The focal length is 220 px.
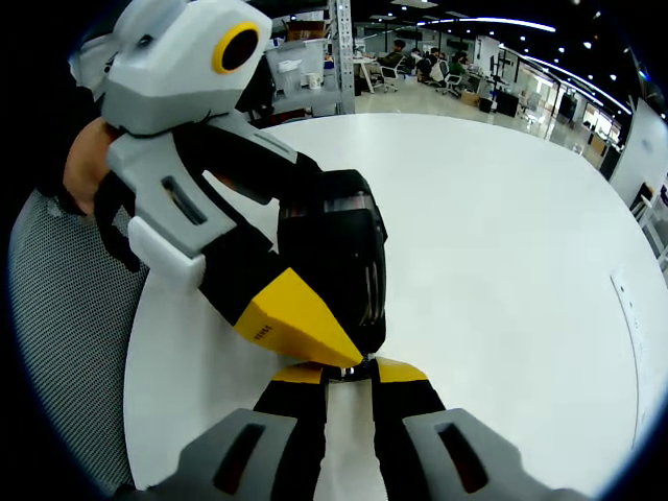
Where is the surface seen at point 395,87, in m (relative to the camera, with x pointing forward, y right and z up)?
(3.226, 1.021, 3.218)

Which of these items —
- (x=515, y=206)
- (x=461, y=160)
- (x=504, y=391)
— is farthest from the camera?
(x=461, y=160)

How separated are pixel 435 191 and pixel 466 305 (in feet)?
0.426

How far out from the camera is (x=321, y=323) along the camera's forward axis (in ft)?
0.245

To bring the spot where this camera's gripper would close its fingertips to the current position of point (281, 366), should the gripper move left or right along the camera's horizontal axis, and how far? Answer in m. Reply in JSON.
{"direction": "left", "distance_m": 0.042}

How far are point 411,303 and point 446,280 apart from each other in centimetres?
3.4

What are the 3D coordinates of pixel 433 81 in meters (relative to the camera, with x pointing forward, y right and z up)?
(3.408, 2.016, 3.810)

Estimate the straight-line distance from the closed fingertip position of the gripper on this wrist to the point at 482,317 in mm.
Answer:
98

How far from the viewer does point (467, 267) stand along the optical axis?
0.513 ft

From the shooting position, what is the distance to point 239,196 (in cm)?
23.7

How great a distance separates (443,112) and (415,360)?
3.525 meters

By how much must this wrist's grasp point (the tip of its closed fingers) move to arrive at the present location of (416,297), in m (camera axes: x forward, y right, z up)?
(0.020, 0.048, 0.033)

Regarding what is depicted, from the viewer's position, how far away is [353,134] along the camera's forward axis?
316 millimetres

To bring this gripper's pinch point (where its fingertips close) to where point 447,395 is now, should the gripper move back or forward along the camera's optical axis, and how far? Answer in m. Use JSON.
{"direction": "back", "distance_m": 0.022}

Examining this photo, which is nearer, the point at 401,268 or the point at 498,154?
the point at 401,268

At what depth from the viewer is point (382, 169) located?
24.4cm

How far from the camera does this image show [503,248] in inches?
6.46

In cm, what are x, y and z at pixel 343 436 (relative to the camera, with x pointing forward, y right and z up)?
(9.5, 0.1, -10.3)

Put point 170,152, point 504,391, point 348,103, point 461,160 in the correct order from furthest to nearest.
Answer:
point 348,103 → point 461,160 → point 504,391 → point 170,152

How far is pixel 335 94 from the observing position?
72.0cm

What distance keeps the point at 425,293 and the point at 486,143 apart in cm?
35.0

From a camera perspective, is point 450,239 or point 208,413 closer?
point 208,413

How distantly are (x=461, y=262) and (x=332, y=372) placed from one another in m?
0.128

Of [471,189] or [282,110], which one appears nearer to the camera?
[471,189]

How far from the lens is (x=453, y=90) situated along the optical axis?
3111mm

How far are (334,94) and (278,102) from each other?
0.235m

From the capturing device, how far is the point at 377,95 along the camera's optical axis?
10.003 feet
